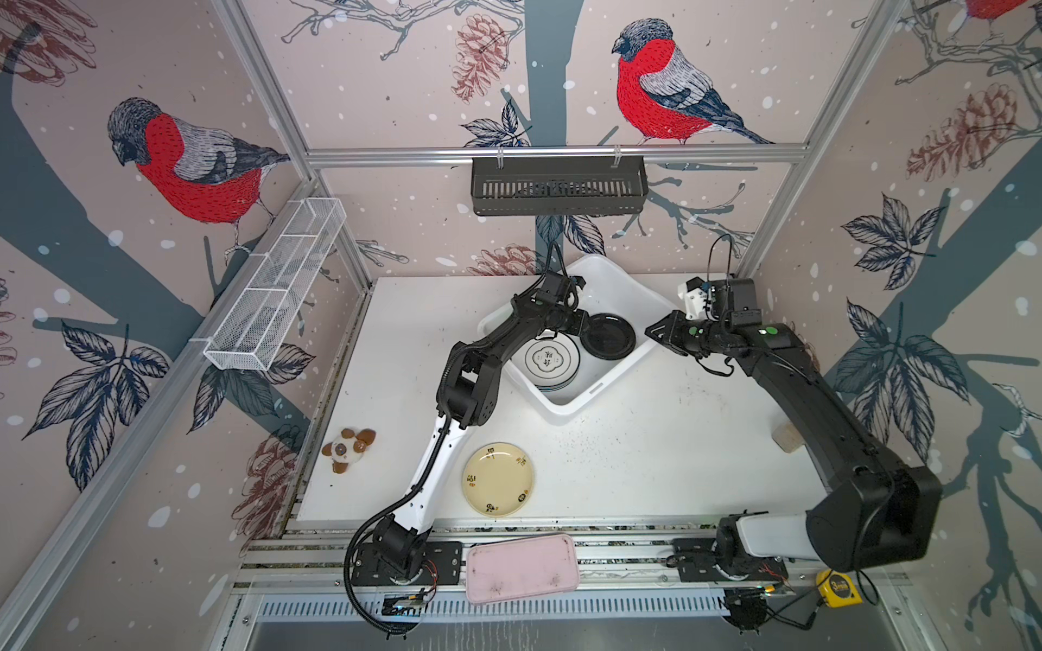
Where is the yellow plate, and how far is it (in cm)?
(498, 479), 85.1 cm
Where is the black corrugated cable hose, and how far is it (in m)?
(410, 491), 0.665 m
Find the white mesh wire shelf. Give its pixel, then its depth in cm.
(277, 274), 81.7 cm
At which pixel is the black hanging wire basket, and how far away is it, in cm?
(502, 186), 95.6 cm
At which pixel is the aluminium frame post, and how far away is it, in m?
(318, 192), 0.983 m
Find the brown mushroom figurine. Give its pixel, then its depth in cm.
(345, 447), 86.3 cm
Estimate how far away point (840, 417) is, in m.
0.47
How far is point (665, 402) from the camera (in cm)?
96.9
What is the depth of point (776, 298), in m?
1.10
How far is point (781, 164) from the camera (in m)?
0.98
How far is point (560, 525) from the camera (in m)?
0.81
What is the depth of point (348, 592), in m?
0.70
